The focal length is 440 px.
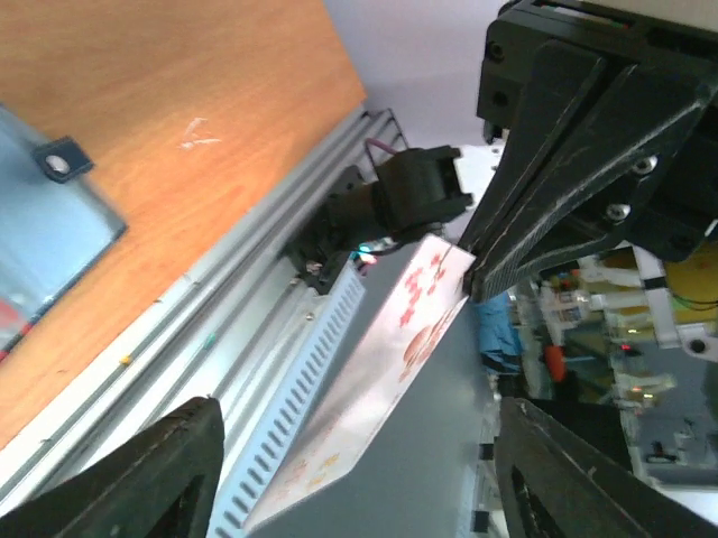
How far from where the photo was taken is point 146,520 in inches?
2.90

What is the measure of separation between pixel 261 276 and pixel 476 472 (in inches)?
20.04

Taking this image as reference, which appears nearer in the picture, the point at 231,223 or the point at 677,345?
the point at 231,223

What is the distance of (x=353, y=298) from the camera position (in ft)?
1.650

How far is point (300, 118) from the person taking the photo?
50.0 centimetres

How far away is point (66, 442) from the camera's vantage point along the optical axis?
0.238 meters

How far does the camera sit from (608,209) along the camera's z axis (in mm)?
146

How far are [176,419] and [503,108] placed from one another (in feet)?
0.522

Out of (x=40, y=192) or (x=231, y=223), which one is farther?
(x=231, y=223)

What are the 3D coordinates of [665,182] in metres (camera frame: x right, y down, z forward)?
(0.106, -0.029, 0.149)

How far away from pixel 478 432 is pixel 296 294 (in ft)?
1.537

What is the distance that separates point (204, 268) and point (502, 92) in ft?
0.839

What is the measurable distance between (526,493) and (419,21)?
0.678 m

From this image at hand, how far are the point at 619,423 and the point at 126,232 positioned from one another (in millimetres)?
1501

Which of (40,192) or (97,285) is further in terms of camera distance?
(97,285)

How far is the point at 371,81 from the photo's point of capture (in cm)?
70.8

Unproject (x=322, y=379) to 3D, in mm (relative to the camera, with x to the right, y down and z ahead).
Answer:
(-32, 110, 424)

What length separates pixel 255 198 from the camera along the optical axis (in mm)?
408

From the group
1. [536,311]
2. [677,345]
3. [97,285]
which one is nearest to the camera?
[97,285]

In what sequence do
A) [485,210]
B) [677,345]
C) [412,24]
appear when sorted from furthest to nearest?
[677,345] → [412,24] → [485,210]

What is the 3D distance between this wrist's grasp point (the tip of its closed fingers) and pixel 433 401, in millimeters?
551

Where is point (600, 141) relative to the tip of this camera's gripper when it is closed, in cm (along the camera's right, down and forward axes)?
(6.6, -6.8, 2.3)

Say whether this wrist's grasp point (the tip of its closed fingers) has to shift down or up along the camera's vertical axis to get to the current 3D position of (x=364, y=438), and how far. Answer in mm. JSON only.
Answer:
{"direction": "down", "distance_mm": 18}

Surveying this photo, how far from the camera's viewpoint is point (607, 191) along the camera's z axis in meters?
0.144

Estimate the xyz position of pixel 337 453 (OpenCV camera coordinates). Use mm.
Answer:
(-5, 53, 124)

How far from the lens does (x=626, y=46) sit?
0.422 feet

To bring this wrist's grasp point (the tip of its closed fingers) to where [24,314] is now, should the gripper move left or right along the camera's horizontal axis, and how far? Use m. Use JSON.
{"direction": "left", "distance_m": 0.171}
